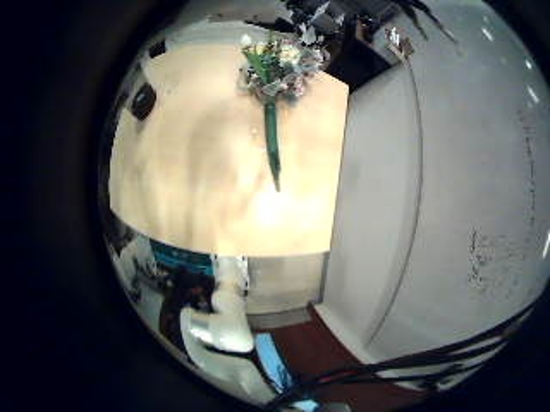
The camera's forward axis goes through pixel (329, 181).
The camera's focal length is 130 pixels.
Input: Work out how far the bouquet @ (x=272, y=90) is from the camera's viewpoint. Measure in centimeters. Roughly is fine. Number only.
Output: 28
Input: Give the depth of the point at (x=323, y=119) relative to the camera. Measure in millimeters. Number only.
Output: 472
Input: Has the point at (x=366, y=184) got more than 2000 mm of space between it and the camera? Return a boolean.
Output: false
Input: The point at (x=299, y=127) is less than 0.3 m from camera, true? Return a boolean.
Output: false
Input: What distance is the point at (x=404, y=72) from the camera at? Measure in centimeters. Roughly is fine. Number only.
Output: 72
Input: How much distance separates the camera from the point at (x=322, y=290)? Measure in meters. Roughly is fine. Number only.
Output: 1.17
